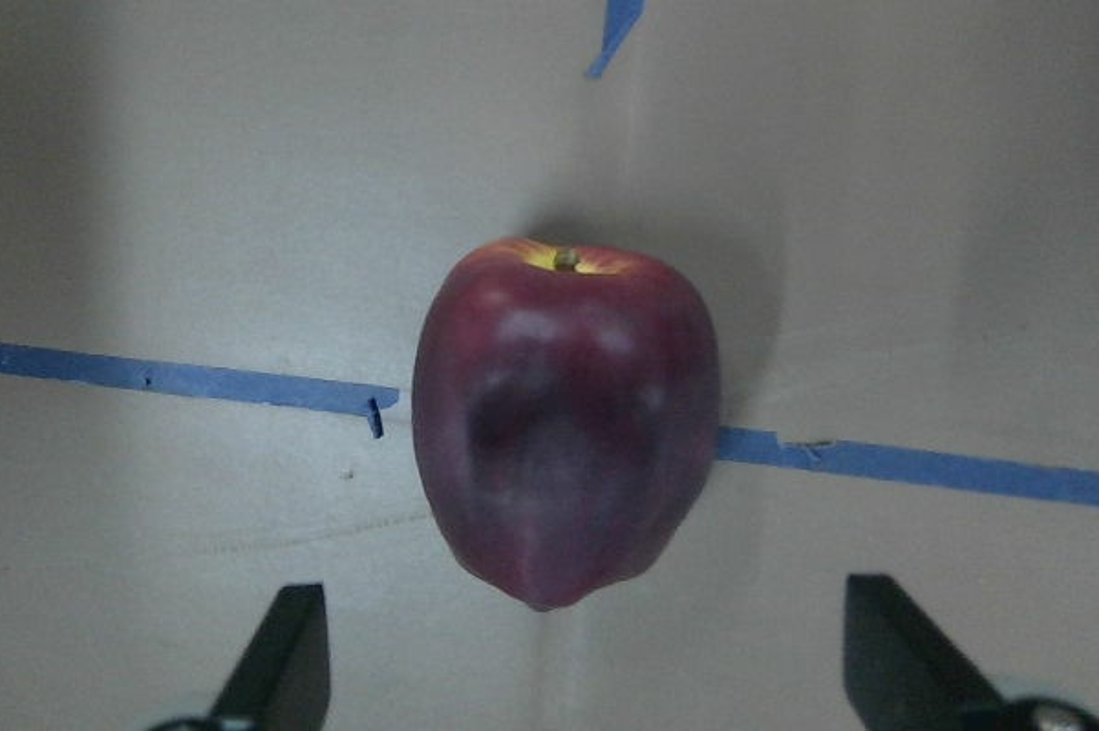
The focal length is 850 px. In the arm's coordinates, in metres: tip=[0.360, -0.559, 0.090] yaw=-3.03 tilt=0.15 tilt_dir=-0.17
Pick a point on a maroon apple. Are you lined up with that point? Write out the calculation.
Maroon apple: pixel (565, 421)
Where the gripper would land: (589, 542)
Gap right in the image ≈ -0.004 m
Gap up in the image ≈ 0.028 m
Image right, in the arm's axes = (cos(yaw), sin(yaw)) = (cos(-3.03), sin(-3.03)) = (-0.994, -0.111)
Image up, in the arm's axes = (-sin(yaw), cos(yaw)) = (0.111, -0.994)
Move = gap right * image right + gap up * image up = -0.004 * (-0.994, -0.111) + 0.028 * (0.111, -0.994) = (0.007, -0.027) m
New position = tip + move = (0.360, -0.559) + (0.007, -0.027) = (0.367, -0.586) m
Length of the move = sqrt(0.007^2 + (-0.027)^2) = 0.028 m
Lined up (within 0.02 m)? 0.028 >= 0.02, so no
